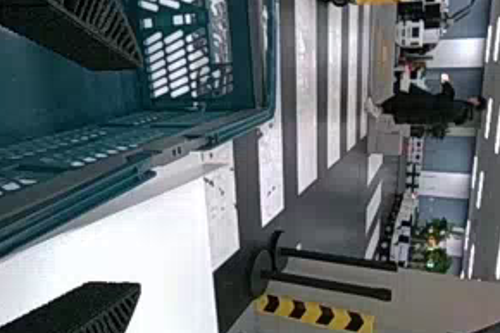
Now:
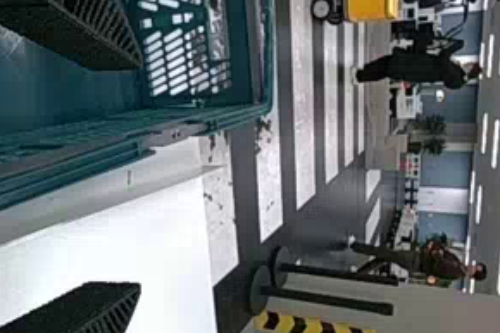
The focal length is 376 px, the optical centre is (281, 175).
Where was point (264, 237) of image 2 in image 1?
[265, 222]
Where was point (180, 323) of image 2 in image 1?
[181, 320]
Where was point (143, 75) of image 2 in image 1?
[144, 75]
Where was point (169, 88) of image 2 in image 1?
[170, 90]
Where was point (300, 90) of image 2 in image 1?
[304, 74]
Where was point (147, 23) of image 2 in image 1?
[147, 23]
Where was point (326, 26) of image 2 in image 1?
[331, 8]
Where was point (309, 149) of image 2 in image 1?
[311, 134]
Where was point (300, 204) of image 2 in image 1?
[301, 190]
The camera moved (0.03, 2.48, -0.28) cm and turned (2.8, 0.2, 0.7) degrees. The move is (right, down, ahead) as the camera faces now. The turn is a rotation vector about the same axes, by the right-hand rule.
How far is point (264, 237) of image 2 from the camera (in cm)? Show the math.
Match in image 1: (265, 222)
Lens distortion: small
Corrected for the turn = (265, 222) rotated by (-2.8, -0.2, -0.7) degrees = (264, 241)
Parallax in y = 241 - 237 = 4 px, too small to triangulate
Depth ≈ 261.6 cm
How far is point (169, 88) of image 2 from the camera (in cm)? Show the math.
Match in image 1: (170, 90)
Lens distortion: small
Corrected for the turn = (170, 90) rotated by (-2.8, -0.2, -0.7) degrees = (169, 110)
Parallax in y = 110 - 88 = 22 px
Pixels from centre = 110 - 175 = -65 px
Depth = (focal length · move down - pixels from centre · move ahead) / parallax = (376 · 2.48 - (-65) · (-0.28)) / 22 = (932.48 - 18.2) / 22 = 914.28 / 22 = 41.6 cm
